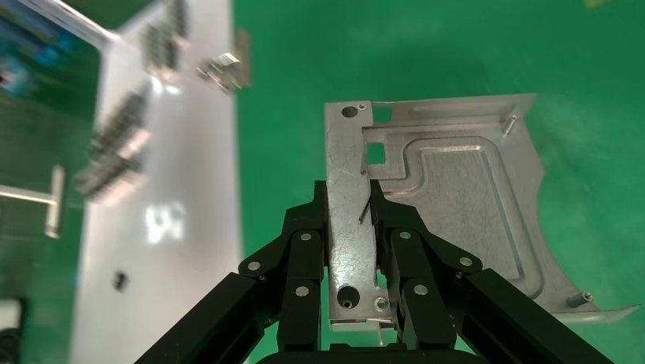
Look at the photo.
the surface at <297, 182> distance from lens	0.297 metres
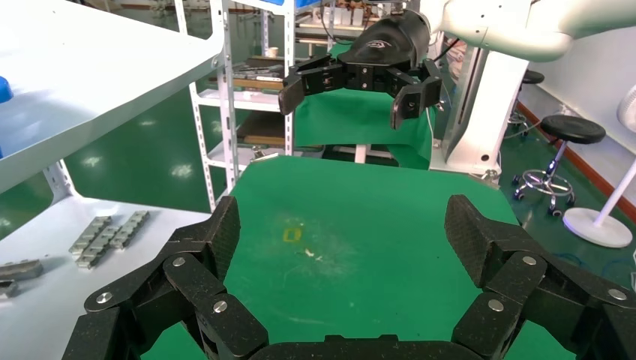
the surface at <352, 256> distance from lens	0.547 metres
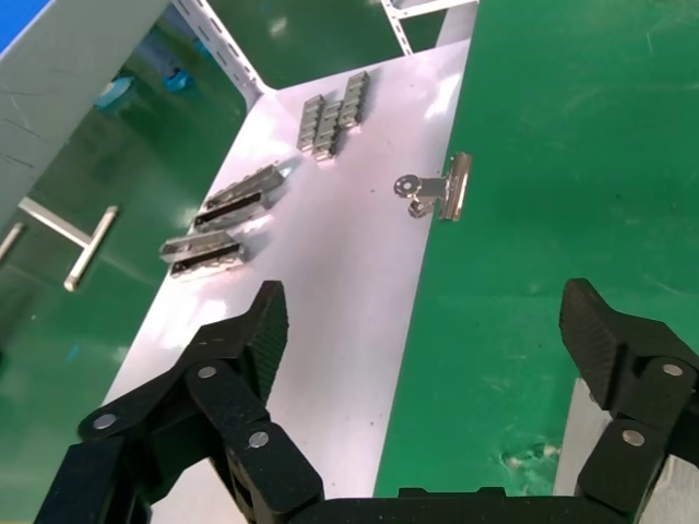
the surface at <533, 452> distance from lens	0.266 metres
